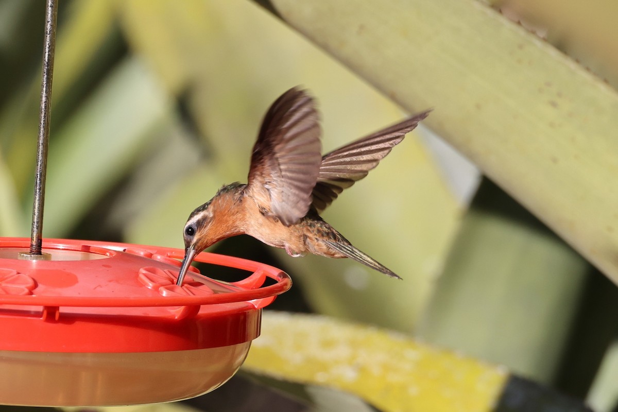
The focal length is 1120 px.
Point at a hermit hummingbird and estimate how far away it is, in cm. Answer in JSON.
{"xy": [291, 187], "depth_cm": 43.1}
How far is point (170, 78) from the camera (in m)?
0.602
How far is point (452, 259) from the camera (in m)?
0.537
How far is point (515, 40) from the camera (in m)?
0.375
